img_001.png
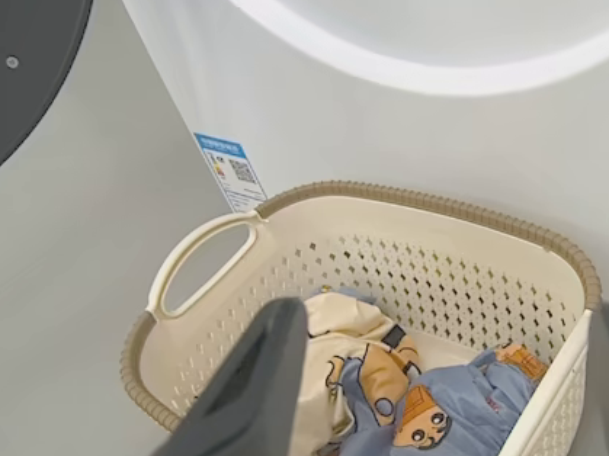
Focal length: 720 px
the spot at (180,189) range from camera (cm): 88.2
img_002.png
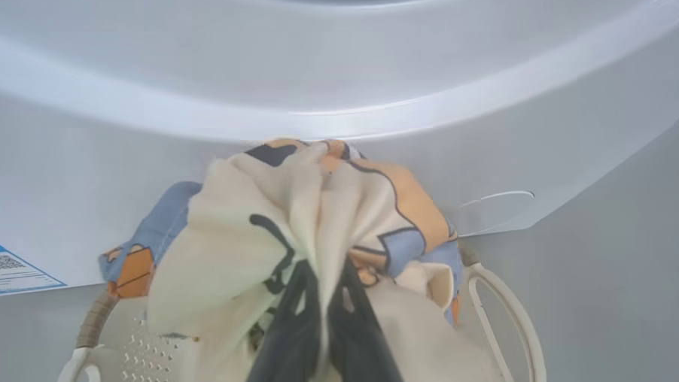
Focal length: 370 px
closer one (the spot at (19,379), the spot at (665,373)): spot at (19,379)
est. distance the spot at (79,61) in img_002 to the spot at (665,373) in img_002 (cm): 59.5
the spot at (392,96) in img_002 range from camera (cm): 22.0
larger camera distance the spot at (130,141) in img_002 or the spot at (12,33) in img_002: spot at (130,141) in img_002
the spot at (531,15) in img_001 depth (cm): 39.5
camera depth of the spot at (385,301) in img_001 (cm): 60.0
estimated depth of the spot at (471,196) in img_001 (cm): 51.1
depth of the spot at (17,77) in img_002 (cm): 14.5
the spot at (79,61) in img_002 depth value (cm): 15.4
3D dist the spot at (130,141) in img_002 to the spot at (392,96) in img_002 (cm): 14.3
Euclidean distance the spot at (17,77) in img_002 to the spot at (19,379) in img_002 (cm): 30.7
